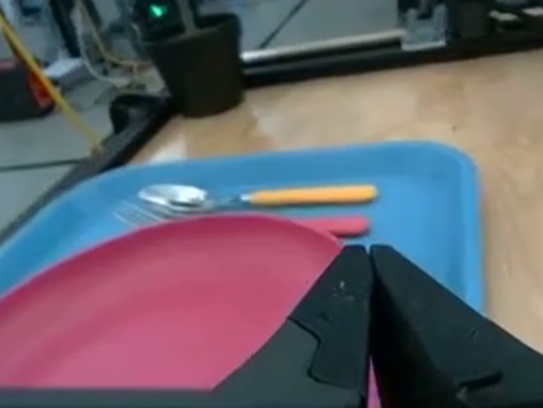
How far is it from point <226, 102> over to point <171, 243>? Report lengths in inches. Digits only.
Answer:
12.9
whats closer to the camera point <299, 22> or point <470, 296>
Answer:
point <470, 296>
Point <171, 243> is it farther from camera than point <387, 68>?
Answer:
No.
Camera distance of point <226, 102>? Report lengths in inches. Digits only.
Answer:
27.2
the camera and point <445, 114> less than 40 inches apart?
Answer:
Yes.
